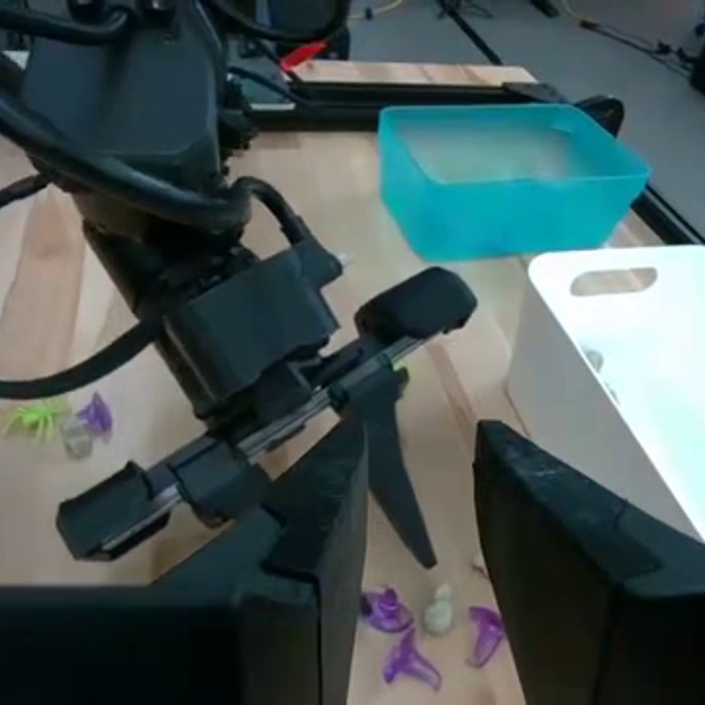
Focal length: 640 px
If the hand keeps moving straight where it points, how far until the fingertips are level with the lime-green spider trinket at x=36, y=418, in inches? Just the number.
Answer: 7.6
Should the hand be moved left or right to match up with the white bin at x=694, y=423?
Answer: right
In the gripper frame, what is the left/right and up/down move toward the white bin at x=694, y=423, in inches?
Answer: 7.0 right, then 4.5 down
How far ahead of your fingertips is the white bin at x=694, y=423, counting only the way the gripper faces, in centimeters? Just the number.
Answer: 23.7
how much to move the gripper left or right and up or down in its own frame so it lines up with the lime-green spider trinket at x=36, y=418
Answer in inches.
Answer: 7.2 left, then 3.5 down
